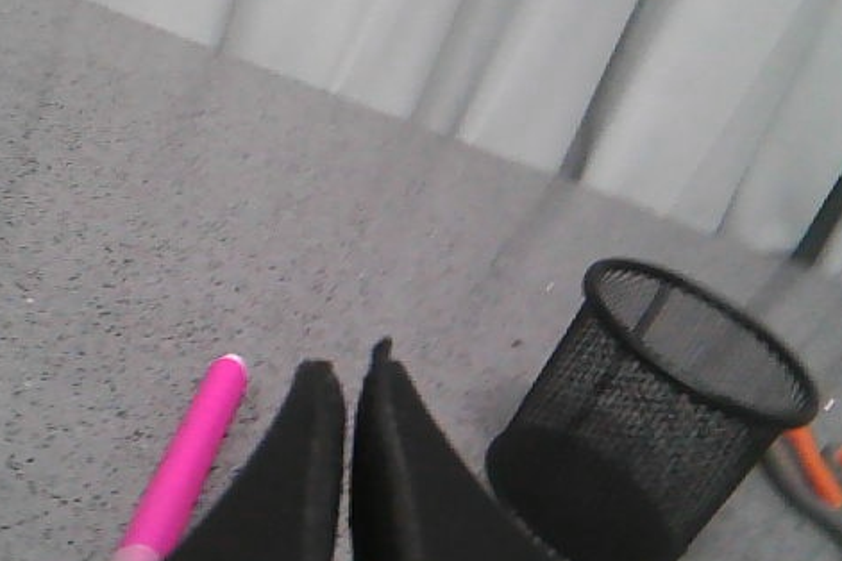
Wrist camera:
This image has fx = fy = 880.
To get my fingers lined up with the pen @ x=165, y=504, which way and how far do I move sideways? Left: 5.5 centimetres.
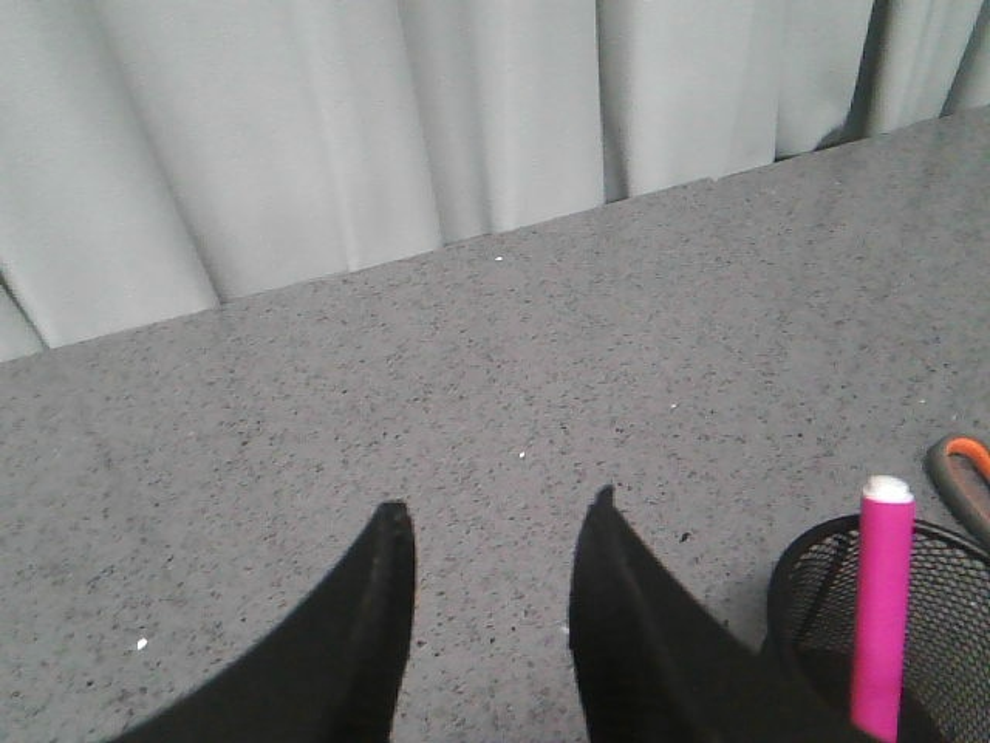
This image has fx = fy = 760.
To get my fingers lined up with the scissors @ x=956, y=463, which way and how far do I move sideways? Right: 23.9 centimetres.
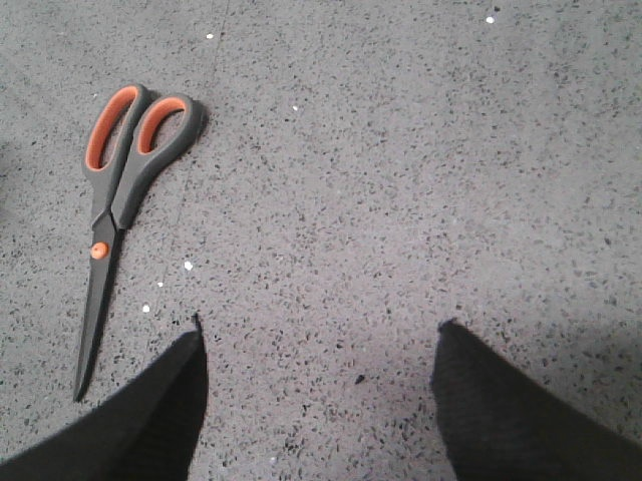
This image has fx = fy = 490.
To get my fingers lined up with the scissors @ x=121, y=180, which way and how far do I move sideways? Left: 12.1 centimetres.
